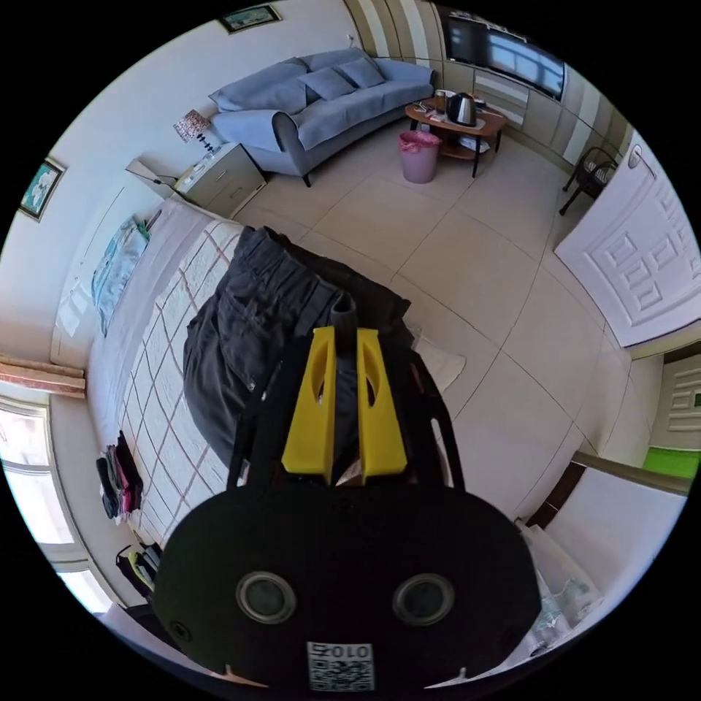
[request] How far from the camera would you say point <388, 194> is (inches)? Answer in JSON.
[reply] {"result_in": 50.4}
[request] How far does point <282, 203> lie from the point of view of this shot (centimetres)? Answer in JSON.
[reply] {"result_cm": 146.4}
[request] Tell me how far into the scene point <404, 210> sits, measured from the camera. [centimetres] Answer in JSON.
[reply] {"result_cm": 123.3}
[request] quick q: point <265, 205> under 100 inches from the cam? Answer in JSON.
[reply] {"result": true}
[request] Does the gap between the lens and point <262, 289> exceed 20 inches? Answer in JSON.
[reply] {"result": false}
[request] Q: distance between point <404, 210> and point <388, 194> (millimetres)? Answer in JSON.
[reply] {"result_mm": 229}
